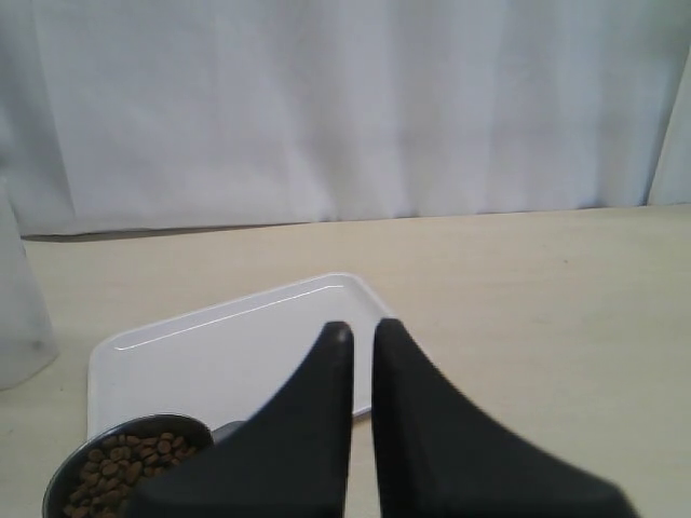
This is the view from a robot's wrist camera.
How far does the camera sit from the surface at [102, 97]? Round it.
58 centimetres
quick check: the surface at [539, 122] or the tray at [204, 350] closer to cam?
the tray at [204, 350]
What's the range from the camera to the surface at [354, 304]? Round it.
49 centimetres
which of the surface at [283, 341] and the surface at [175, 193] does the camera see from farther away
the surface at [175, 193]
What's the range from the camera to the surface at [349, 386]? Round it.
9 centimetres
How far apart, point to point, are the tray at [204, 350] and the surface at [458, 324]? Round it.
22 centimetres
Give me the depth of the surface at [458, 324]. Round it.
45 centimetres
